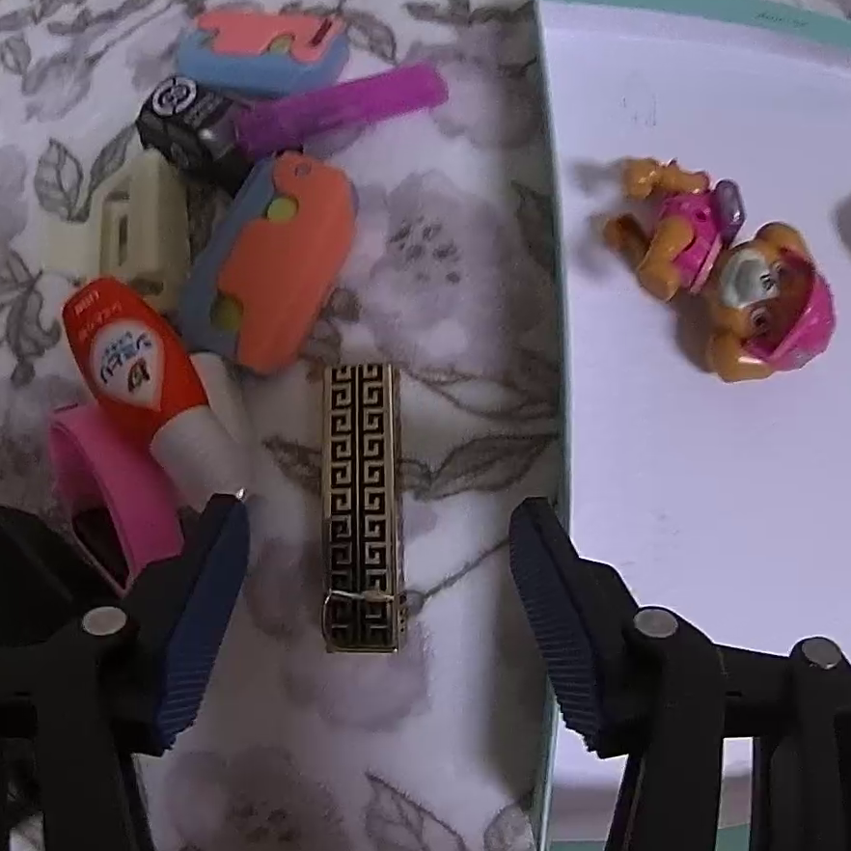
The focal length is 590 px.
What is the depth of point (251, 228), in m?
0.18
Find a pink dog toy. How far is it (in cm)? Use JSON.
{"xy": [721, 270], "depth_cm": 14.5}
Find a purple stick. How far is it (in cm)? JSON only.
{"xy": [354, 106], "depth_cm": 20.0}
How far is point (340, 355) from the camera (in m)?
0.19
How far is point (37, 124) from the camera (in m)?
0.25
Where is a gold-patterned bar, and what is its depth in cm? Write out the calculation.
Position in the image: (364, 502)
Edges: (321, 508), (399, 508)
Size in pixels = 399 − 321 = 78 px
Actual size ≈ 2.1 cm
Depth = focal length × actual size / size in pixels = 590 × 2.1 / 78 = 15.9 cm
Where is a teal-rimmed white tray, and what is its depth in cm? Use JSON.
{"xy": [749, 524], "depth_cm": 14.5}
